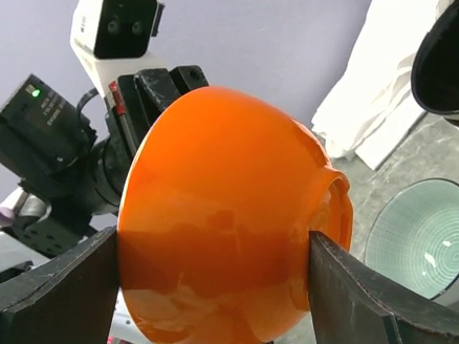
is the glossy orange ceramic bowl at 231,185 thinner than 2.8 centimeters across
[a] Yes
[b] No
b
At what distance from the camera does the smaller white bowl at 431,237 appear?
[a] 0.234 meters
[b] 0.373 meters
b
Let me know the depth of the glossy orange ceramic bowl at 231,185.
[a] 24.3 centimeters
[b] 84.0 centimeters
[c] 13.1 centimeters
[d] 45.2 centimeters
c
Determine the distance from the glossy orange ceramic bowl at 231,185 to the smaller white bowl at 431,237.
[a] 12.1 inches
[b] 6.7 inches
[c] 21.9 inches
a
